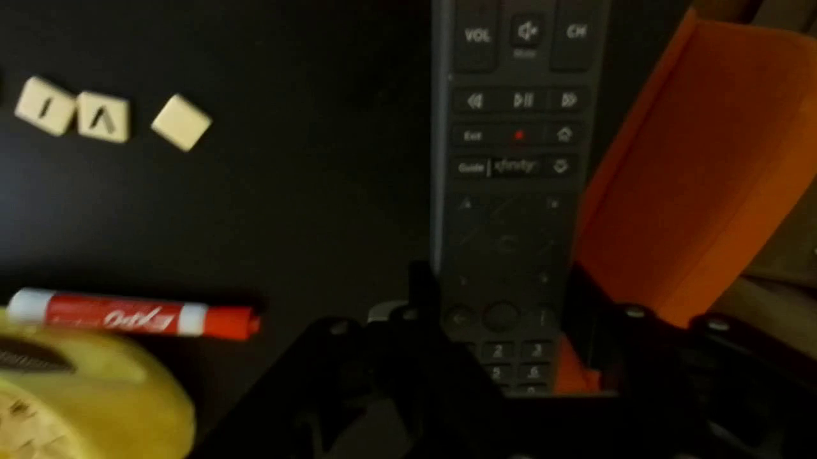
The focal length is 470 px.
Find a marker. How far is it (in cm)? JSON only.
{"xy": [153, 319], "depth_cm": 25.7}
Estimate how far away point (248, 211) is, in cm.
24.9
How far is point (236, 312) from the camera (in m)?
0.27
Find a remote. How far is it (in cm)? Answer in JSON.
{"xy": [513, 198], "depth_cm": 14.4}
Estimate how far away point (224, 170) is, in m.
0.24
